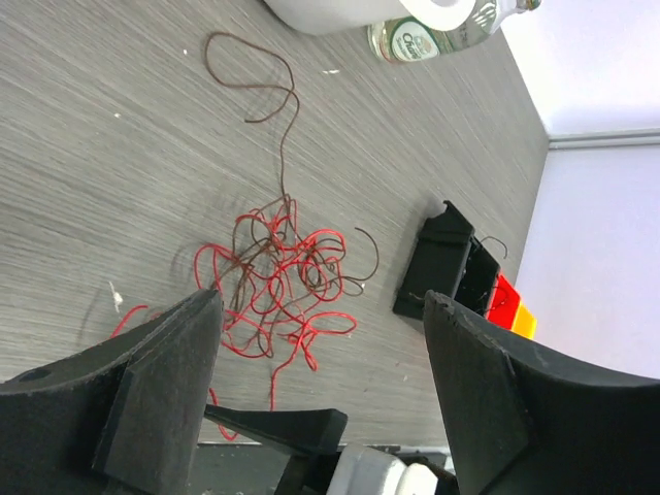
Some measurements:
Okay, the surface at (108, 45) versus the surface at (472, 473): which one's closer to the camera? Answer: surface at (472, 473)
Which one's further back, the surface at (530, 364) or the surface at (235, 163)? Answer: surface at (235, 163)
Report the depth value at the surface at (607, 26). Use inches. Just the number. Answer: 26.0
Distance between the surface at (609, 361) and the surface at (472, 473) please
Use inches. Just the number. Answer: 31.2
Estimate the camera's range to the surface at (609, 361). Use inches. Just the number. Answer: 28.4
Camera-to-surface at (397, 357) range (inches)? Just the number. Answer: 22.1
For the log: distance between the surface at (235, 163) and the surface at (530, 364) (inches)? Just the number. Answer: 11.9
